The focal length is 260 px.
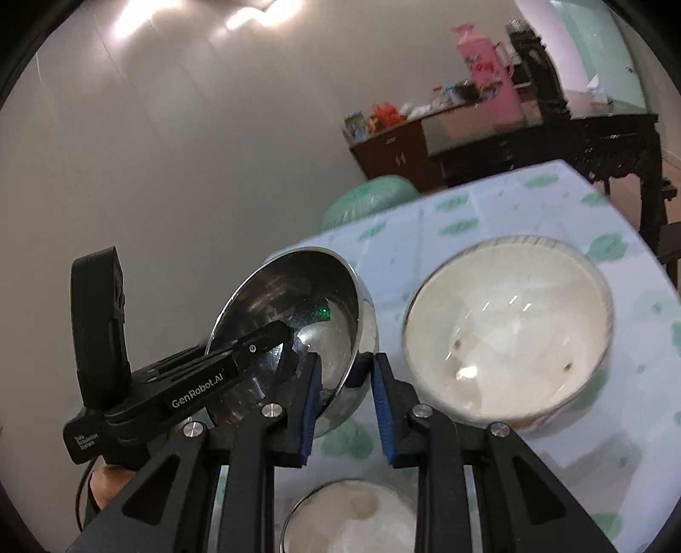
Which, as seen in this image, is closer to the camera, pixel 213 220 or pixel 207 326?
pixel 207 326

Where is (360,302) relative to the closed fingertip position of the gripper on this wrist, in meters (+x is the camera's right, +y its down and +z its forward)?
(0.007, -0.032, -0.003)

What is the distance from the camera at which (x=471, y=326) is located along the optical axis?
0.224 metres

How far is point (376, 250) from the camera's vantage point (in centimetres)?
43.1

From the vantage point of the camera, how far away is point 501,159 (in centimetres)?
55.3

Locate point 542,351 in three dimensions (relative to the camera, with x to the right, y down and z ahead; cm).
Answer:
(16.5, 4.8, 16.7)

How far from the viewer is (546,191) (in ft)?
0.963

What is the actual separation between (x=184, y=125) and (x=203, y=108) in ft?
0.635

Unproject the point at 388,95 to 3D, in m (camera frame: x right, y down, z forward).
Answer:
(0.466, -2.045, 2.102)

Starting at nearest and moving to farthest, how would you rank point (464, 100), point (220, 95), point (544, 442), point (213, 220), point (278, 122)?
point (544, 442)
point (213, 220)
point (220, 95)
point (278, 122)
point (464, 100)

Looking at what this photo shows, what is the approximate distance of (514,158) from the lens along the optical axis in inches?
21.13

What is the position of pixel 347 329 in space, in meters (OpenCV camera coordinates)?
(0.003, 0.023, 0.165)

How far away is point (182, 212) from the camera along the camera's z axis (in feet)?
2.624

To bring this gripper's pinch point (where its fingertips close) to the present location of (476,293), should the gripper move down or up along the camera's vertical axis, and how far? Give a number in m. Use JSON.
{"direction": "up", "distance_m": 0.036}

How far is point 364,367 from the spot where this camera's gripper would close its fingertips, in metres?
0.016

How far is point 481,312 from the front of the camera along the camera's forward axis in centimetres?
22.7

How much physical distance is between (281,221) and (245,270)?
15.31 inches

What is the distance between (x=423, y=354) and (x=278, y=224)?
3.937ft

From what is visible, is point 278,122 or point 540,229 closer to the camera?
point 540,229

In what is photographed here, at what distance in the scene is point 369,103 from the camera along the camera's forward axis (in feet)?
7.241

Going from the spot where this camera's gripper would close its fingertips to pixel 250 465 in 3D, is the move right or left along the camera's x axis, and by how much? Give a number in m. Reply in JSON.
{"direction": "left", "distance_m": 0.025}

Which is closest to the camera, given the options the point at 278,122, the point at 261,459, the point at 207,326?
the point at 261,459

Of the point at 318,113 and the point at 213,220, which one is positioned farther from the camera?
the point at 318,113

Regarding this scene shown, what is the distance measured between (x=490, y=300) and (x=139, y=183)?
1025 millimetres

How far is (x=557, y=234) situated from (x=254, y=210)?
3.805 ft

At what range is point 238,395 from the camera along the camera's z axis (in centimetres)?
16.2

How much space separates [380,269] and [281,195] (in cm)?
112.1
